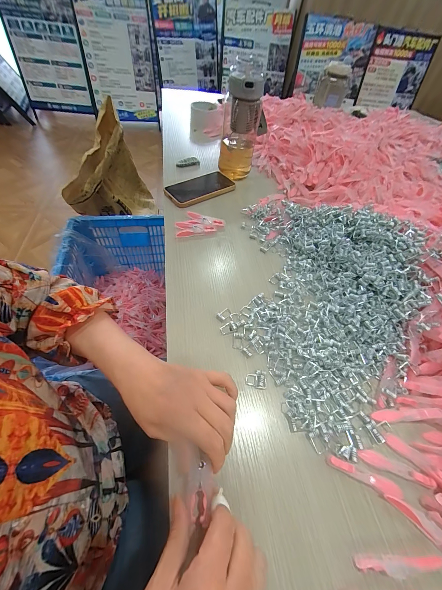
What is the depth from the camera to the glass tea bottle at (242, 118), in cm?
50.9
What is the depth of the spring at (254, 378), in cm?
29.6
